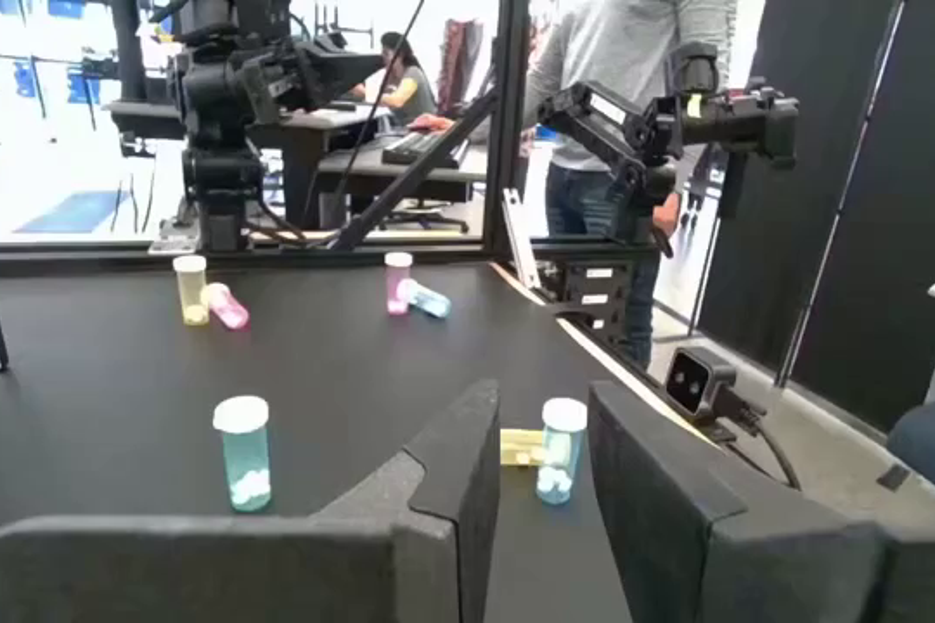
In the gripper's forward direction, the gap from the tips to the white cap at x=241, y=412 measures 17 cm.
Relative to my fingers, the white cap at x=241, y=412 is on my left.
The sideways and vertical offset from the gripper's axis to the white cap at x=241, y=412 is 15 cm left and 10 cm down.
